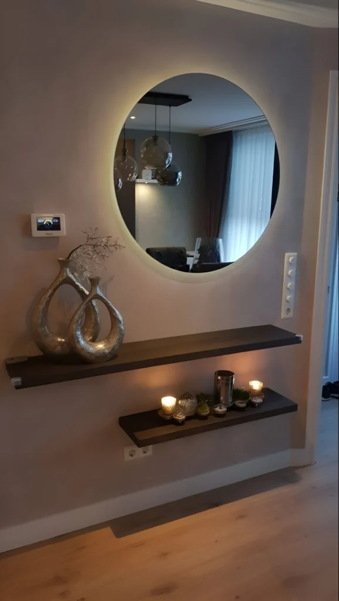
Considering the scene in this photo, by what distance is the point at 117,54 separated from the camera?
157 centimetres

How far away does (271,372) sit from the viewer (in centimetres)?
215

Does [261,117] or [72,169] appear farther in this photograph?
[261,117]

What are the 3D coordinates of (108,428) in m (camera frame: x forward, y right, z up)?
(1.80, -0.24, -0.50)

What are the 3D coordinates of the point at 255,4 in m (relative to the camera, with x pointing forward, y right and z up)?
(1.70, 0.32, 1.10)

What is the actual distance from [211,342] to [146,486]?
676mm

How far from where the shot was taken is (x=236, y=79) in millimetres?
1792

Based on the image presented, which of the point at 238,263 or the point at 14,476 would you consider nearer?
the point at 14,476

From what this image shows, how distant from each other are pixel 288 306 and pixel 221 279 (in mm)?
389

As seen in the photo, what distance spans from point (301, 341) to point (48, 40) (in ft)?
5.00

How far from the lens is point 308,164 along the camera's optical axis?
77.0 inches

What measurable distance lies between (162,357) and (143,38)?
112cm

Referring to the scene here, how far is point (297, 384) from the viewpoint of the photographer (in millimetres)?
2203

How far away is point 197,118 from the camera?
68.6 inches

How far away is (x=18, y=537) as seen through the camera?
170 centimetres

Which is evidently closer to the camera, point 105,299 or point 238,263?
point 105,299

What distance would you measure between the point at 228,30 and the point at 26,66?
788 mm

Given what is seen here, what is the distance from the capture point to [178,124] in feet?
5.61

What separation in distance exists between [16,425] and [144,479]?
0.61m

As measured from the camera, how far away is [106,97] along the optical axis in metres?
1.57

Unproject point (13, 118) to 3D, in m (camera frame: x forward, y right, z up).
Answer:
(1.45, -0.49, 0.58)
